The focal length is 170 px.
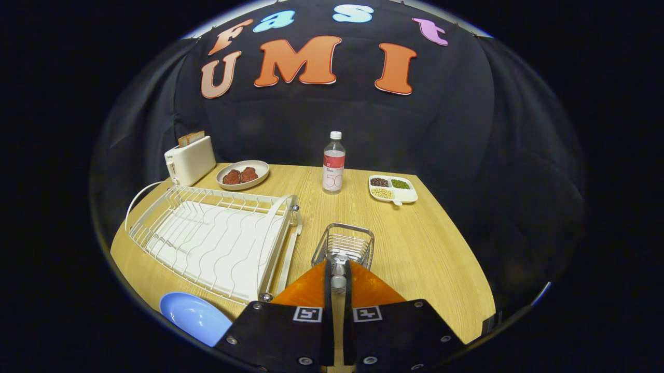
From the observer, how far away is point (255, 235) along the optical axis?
30.7 centimetres

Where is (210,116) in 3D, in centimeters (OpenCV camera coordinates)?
(-61.9, -43.8, 57.5)

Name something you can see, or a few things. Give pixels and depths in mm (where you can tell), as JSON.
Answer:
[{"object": "water bottle", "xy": [333, 163]}, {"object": "slim metal spoon", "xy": [339, 280], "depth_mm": 113}, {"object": "wire basket", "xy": [346, 242]}, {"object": "light blue plate", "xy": [190, 313]}, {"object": "white dish rack", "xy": [218, 241], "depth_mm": 275}, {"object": "white toaster", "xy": [190, 159]}]

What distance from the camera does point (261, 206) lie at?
0.39 metres

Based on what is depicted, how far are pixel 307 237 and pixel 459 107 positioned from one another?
79.7 cm

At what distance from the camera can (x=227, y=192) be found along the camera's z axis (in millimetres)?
324

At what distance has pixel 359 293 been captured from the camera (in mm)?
88

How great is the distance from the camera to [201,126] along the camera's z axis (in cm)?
60.4

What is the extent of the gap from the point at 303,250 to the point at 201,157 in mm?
553

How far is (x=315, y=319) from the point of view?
5.7 cm

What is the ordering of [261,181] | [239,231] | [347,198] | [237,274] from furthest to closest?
[261,181], [347,198], [239,231], [237,274]

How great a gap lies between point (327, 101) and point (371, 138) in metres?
0.24

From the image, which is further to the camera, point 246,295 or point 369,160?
point 369,160

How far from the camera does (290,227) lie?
0.34m

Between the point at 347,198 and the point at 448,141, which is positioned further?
the point at 448,141

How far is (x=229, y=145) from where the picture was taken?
67.4cm

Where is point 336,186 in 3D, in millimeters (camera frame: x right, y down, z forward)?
(0, -23, 460)

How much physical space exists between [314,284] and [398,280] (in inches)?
7.90
